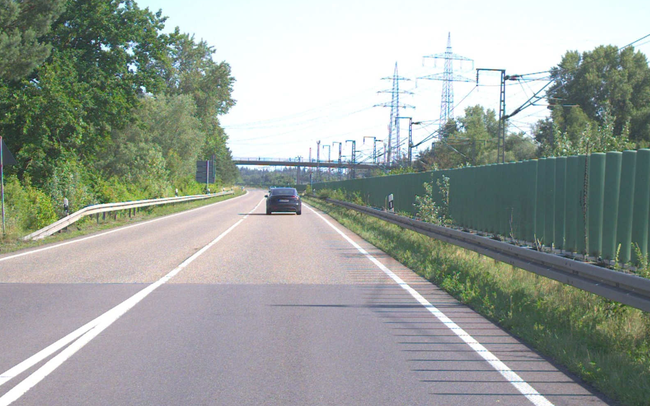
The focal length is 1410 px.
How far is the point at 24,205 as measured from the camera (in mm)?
46094

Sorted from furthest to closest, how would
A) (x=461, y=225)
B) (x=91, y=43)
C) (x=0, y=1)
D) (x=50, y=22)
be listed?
(x=91, y=43) → (x=50, y=22) → (x=0, y=1) → (x=461, y=225)

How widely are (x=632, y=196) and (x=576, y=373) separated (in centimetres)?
408

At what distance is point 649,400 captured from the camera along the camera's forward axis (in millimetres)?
9871

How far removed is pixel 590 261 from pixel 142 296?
5844 mm

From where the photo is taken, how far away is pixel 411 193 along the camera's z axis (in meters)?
43.6

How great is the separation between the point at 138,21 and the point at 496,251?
130 ft

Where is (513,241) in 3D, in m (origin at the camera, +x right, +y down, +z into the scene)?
(2.81, 0.57, 21.09)

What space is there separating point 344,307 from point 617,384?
713 cm

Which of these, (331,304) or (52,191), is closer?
(331,304)

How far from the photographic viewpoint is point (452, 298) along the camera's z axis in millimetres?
18828

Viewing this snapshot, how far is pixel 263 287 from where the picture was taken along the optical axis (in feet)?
67.4

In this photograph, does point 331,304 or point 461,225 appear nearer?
point 331,304

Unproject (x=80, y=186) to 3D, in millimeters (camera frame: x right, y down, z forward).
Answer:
(-8657, -578, 49826)

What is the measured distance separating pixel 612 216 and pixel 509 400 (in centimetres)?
650

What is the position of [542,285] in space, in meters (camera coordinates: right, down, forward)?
(2.92, 1.10, 19.02)

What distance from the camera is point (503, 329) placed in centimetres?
1498

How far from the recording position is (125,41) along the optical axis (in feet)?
193

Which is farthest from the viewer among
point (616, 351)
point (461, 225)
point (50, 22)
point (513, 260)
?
point (50, 22)

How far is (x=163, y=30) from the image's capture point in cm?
6032

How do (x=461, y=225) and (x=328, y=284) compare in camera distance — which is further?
(x=461, y=225)

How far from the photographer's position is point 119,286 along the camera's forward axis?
20.5 m

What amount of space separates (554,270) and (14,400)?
365 inches
